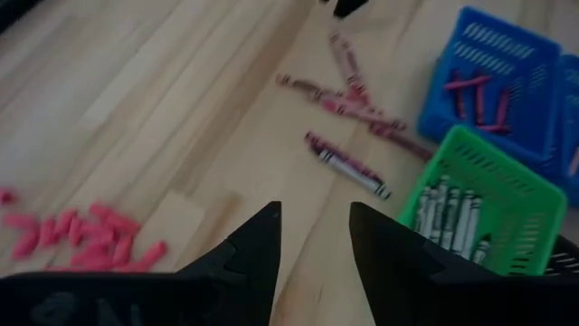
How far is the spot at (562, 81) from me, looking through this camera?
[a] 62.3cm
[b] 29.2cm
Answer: b
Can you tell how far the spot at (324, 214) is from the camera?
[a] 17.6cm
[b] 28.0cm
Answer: b
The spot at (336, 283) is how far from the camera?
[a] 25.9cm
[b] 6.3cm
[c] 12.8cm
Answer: a
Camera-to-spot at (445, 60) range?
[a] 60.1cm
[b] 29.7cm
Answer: b
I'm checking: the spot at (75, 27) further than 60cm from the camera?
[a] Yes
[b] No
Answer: b
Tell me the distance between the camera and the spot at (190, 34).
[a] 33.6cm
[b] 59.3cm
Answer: a
